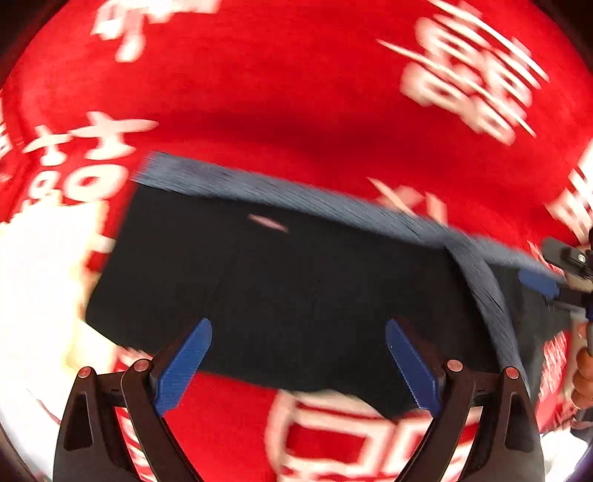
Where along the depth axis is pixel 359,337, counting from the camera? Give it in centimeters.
Roughly 20.8 centimeters.
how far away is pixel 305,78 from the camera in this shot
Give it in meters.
Roughly 0.184 meters.
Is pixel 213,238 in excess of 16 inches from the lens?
no
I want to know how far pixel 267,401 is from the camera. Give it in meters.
It's roughly 0.194 meters from the lens.
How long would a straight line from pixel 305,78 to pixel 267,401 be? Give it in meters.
~0.327 meters
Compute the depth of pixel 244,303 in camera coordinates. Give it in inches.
Estimated at 8.1 inches.
